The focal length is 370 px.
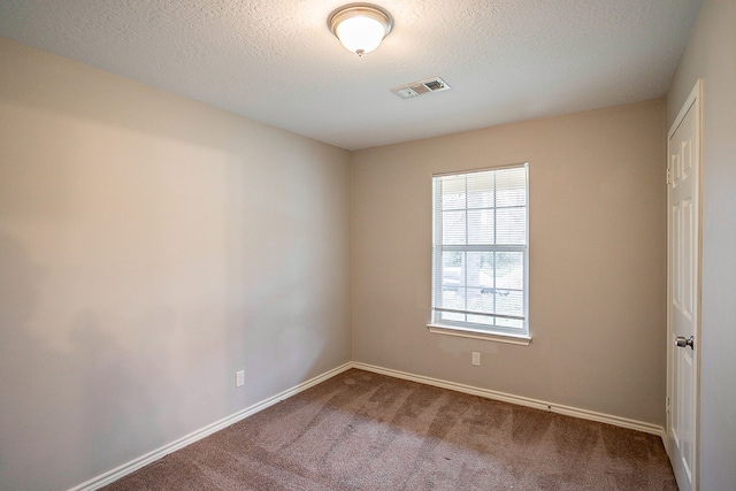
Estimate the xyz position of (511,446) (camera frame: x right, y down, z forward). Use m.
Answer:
(0.97, 1.36, 2.53)

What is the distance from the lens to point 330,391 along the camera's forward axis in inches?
137

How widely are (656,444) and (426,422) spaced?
154 cm

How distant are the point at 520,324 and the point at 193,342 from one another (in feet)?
8.61

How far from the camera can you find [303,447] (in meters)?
2.52

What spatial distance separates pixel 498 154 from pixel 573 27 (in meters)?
1.52

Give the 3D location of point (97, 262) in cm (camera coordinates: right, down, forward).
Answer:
(-157, 10, 216)

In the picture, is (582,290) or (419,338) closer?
(582,290)

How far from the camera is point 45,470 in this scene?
1.95 metres

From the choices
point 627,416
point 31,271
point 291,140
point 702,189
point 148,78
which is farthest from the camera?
point 291,140

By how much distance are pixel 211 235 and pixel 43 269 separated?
3.26 feet

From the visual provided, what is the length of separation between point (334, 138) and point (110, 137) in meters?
1.91

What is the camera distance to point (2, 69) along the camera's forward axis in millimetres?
1833

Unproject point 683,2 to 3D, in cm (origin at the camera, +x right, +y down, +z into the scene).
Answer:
(133, -102, 157)

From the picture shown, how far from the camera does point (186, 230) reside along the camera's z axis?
8.56ft

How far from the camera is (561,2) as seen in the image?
5.22 feet

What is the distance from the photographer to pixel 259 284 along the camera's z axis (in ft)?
10.3

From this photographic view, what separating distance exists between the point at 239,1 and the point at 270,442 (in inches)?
103

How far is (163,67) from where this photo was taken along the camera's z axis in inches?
85.3

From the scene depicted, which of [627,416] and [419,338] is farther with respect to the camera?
[419,338]

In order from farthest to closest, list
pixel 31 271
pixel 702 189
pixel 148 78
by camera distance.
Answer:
pixel 148 78, pixel 31 271, pixel 702 189

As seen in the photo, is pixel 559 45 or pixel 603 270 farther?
pixel 603 270

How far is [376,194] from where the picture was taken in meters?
3.98
